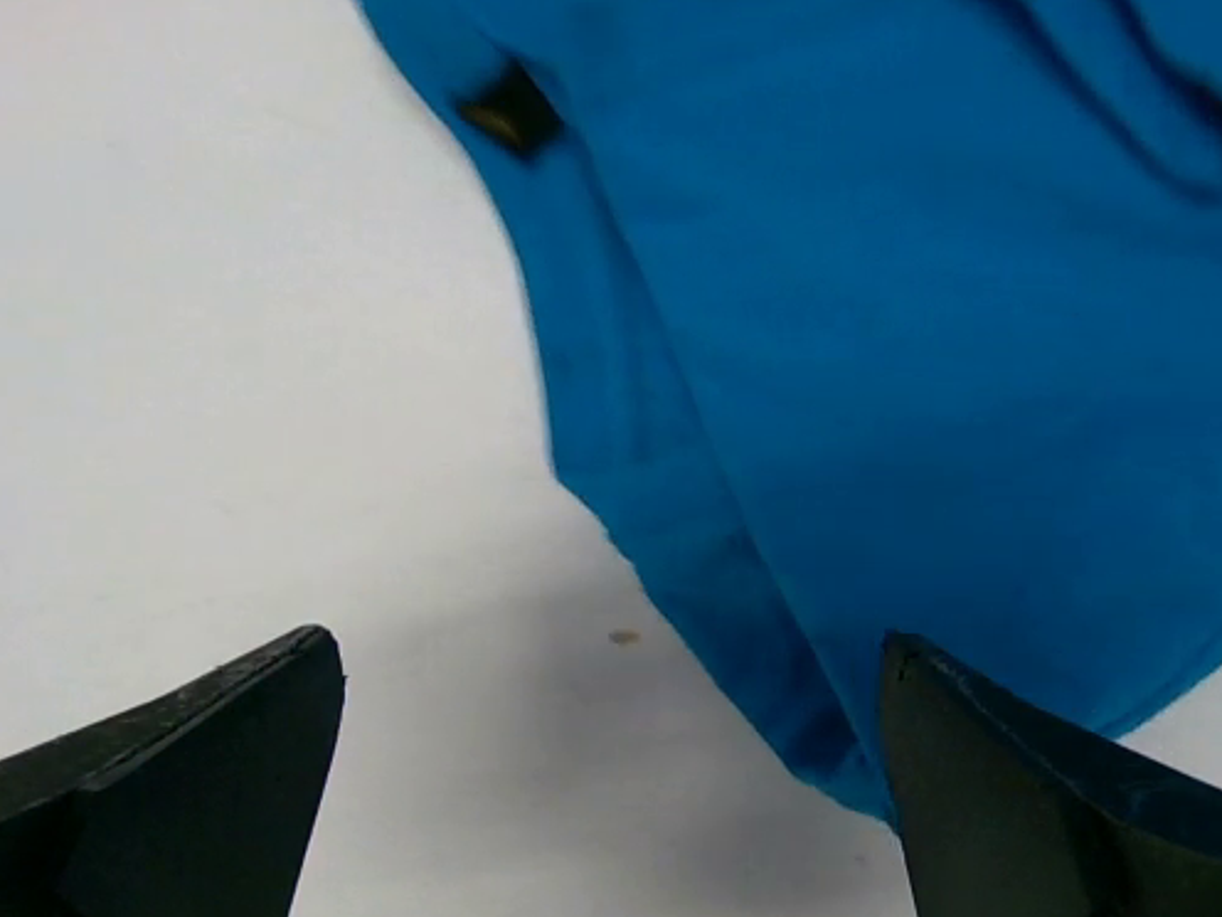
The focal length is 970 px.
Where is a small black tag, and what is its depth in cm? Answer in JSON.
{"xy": [513, 109], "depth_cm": 19.1}
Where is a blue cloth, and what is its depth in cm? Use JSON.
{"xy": [989, 287], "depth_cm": 19.7}
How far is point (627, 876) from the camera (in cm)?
25.0
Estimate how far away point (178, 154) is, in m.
0.230
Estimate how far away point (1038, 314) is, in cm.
19.6
